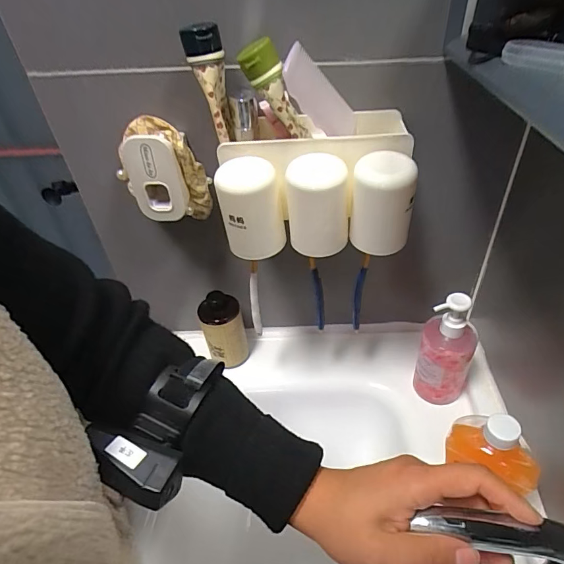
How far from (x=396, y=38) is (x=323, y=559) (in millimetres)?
607

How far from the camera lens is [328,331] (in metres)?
0.68

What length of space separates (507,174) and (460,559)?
443 millimetres

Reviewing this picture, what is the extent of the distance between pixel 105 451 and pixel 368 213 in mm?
303

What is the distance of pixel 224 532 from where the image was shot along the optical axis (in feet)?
1.52

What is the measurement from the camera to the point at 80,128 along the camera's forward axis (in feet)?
1.69

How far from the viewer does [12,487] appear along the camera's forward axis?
0.19 m

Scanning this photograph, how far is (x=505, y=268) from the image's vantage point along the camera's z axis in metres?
0.59

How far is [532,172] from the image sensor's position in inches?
18.17

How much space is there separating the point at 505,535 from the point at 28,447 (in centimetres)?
27.3

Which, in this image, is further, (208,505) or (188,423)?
(208,505)

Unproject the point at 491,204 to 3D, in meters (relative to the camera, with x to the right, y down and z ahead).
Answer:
(0.294, -0.108, 0.543)

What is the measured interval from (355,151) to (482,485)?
337 mm

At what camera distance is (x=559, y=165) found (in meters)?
0.43

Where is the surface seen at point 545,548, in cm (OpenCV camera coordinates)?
(15.9, 16.0, 21.8)

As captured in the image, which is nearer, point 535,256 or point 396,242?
point 396,242

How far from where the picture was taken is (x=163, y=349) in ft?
1.01

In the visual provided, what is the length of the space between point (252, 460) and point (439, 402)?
1.251 ft

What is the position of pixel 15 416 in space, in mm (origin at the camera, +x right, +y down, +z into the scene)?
(-129, 66, 199)

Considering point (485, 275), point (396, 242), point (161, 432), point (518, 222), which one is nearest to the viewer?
point (161, 432)

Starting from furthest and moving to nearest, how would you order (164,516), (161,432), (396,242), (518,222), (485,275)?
(485,275), (518,222), (164,516), (396,242), (161,432)

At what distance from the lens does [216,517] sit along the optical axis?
47.0 cm

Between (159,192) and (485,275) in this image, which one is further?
(485,275)
